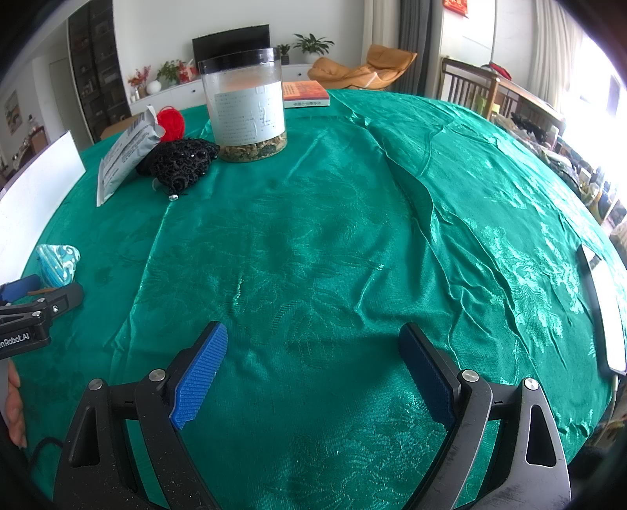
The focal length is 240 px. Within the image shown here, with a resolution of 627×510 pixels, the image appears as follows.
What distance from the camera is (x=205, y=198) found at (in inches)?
7.74

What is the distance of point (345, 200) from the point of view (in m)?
0.19

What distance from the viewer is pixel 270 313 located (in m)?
0.13

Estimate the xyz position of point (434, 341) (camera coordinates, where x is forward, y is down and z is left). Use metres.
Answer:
(0.112, 0.043, -0.066)

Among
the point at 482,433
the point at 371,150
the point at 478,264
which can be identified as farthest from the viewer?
the point at 371,150

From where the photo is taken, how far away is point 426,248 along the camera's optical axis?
0.498 ft

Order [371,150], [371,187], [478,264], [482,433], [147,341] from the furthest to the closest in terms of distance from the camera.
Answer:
[371,150] > [371,187] > [478,264] > [147,341] > [482,433]

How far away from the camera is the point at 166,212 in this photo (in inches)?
7.35

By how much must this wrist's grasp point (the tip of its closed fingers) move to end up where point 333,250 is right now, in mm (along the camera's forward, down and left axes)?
(25, -42, -14)

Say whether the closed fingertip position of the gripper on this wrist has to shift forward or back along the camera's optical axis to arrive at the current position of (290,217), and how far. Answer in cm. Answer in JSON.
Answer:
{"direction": "forward", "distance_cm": 4.6}

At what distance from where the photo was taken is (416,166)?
0.743 feet

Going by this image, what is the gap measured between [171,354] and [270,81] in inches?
9.27

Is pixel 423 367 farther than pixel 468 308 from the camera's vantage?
No

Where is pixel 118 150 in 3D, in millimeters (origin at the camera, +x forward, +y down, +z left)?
(212, -135, 239)

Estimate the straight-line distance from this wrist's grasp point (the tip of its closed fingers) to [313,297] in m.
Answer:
0.02

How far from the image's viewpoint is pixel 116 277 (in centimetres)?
14.3

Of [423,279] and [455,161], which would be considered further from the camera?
[455,161]

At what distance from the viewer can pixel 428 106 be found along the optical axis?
0.43m

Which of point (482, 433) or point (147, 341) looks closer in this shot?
point (482, 433)

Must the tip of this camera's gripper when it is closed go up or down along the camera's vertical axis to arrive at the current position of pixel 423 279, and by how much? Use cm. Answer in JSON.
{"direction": "up", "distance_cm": 2.4}

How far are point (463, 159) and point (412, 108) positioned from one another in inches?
9.40

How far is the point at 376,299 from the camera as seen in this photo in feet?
0.43

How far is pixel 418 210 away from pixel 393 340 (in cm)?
10.9

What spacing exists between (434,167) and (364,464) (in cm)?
26.9

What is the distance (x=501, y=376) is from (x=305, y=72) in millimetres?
2843

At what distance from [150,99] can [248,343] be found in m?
3.18

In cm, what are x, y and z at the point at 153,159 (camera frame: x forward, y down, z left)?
(18.8, -9.6, 15.1)
